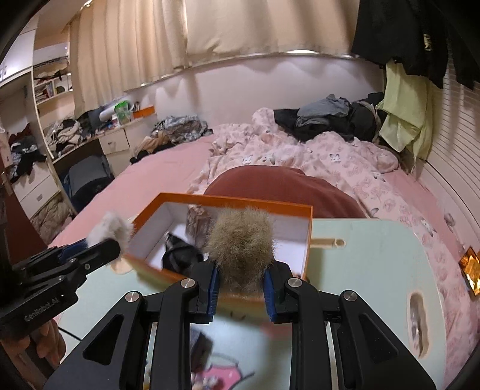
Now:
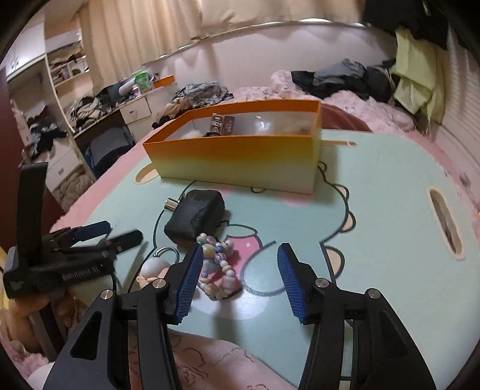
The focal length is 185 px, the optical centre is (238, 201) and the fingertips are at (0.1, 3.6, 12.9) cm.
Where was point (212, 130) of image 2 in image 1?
[187, 233]
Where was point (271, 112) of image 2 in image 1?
[255, 211]
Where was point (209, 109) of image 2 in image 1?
[186, 196]
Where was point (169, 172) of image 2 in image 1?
[145, 275]
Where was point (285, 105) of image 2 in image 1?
[272, 205]
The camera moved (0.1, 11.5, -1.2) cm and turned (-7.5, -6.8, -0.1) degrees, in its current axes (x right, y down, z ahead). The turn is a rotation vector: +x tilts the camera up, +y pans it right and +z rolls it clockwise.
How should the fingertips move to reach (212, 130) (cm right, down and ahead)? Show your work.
In image 1: (187, 233)
Lens distortion: small
Without the rotation = (187, 233) rotated by (7.5, 6.8, 0.1) degrees = (210, 208)
Disparity in y = 208 - 130 = 78 px
Pixels from centre = 208 - 201 = 7 px
Depth = (focal length · move down - pixels from centre · move ahead) / disparity = (185 · 11.5 - 7 · (-1.2)) / 78 = (2127.5 - (-8.4)) / 78 = 2135.9 / 78 = 27.4 cm
Right of the camera ≈ -4.1 cm
Down from the camera ≈ -11.1 cm
From the fingertips = (right, down, depth) - fingertips = (-4.1, -11.1, 27.4) - (0.1, 3.6, 12.9) = (-4.2, -14.7, 14.5) cm
Would the fingertips close on that exact spot? no
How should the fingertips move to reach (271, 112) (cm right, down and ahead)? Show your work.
In image 1: (255, 211)
Lens distortion: too large to triangulate
Depth ≈ 25.0 cm
Right of the camera ≈ 4.9 cm
Down from the camera ≈ -13.1 cm
From the fingertips = (right, down, depth) - fingertips = (4.9, -13.1, 25.0) - (0.1, 3.6, 12.9) = (4.8, -16.7, 12.1) cm
Would the fingertips close on that exact spot? no
